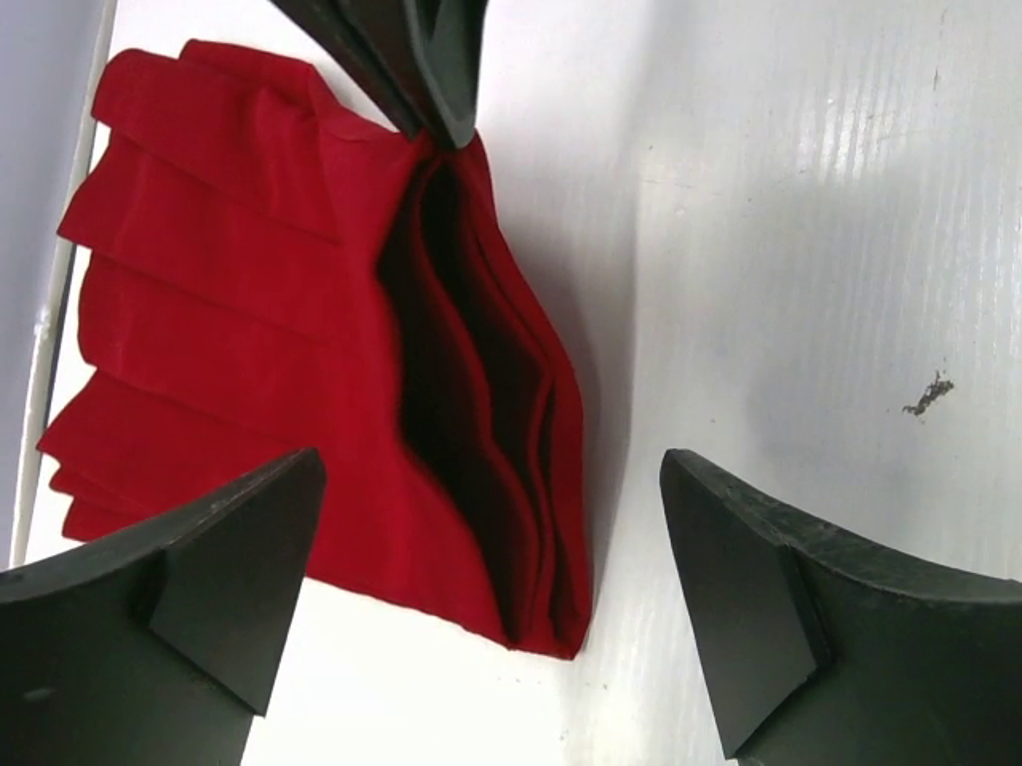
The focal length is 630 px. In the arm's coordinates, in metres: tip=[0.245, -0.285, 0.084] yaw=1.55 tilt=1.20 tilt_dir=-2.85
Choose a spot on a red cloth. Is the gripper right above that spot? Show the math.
Red cloth: at (304, 280)
Where the gripper would land: (627, 474)
Gap right in the image ≈ -0.157 m
Gap up in the image ≈ 0.100 m
Image right, in the arm's axes = (cos(yaw), sin(yaw)) = (cos(1.55), sin(1.55)) = (0.021, 1.000)
Image up, in the arm's axes = (-sin(yaw), cos(yaw)) = (-1.000, 0.021)
Move = gap right * image right + gap up * image up = -0.157 * (0.021, 1.000) + 0.100 * (-1.000, 0.021) = (-0.103, -0.155) m
New position = tip + move = (0.245, -0.285) + (-0.103, -0.155) = (0.142, -0.440) m
Distance to move = sqrt((-0.103)^2 + (-0.155)^2) = 0.186 m
Lined up (within 0.02 m)? 0.186 >= 0.02, so no
